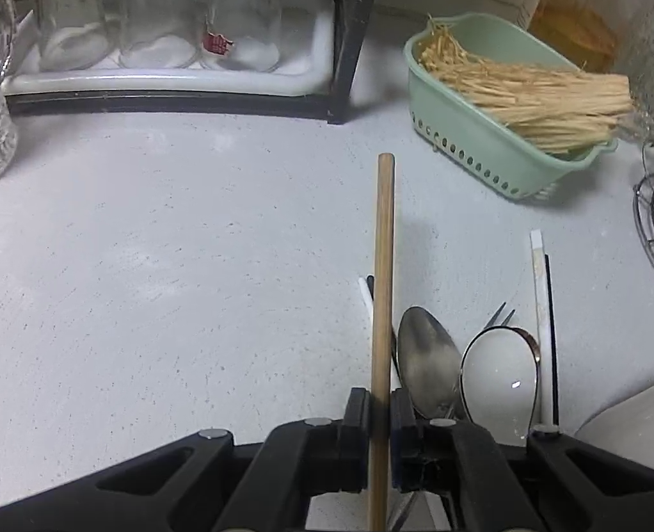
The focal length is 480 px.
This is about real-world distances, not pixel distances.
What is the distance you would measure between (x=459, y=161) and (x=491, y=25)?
12.5cm

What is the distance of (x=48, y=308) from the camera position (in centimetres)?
22.3

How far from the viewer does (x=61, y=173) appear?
0.880 ft

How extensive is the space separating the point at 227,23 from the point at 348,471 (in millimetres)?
298

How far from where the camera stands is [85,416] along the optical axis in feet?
0.65

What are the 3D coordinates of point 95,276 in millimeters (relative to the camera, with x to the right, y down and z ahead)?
(-124, 5, 237)

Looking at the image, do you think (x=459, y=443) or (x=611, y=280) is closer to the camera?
(x=459, y=443)

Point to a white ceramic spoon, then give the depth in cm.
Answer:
[500, 376], 22.5 cm

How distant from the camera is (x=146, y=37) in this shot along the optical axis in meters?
0.30

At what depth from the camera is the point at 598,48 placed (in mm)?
307

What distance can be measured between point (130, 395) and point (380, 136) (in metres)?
0.23

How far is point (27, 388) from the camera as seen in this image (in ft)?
0.66

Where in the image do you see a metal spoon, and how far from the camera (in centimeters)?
(425, 359), 22.5 centimeters

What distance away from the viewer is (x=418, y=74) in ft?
0.86

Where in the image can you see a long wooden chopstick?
(383,295)

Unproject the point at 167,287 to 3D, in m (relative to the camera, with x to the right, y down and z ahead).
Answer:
(-0.083, 0.011, 0.240)

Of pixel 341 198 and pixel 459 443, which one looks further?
pixel 341 198

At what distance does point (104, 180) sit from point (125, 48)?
0.364 feet

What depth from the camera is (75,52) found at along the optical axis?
0.979 ft
